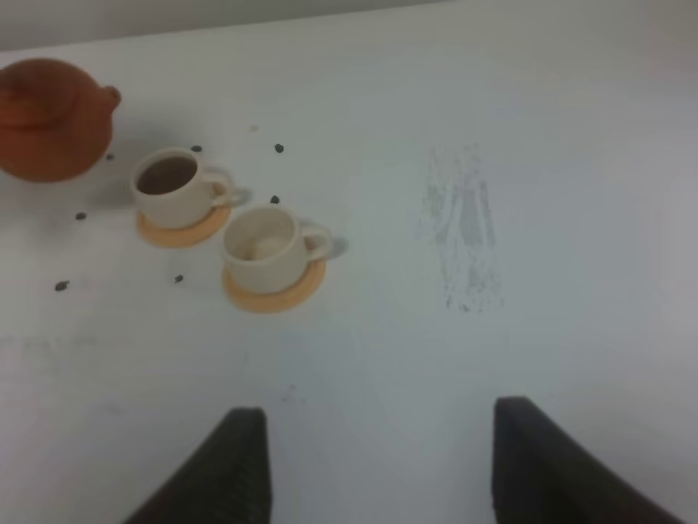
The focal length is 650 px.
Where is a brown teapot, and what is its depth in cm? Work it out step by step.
Location: (55, 109)
Endpoints: (60, 61), (60, 179)
Span in the image = 179 - 61 = 118 px
Physical span ~ 7.6 cm
Depth = focal length * physical span / span in the image = 650 * 7.6 / 118 = 41.9 cm
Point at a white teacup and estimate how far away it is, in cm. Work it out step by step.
Location: (277, 264)
Endpoints: (243, 211), (300, 277)
Span in the image = sqrt((300 - 243)**2 + (277 - 211)**2) = 87 px
Physical span ~ 6.2 cm
Depth = focal length * physical span / span in the image = 650 * 6.2 / 87 = 46.3 cm
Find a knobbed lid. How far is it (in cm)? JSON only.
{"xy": [37, 86], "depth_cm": 41.7}
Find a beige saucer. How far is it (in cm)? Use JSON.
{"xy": [185, 237], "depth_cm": 49.7}
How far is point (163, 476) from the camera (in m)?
0.38
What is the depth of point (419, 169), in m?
0.52
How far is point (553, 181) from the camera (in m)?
0.49
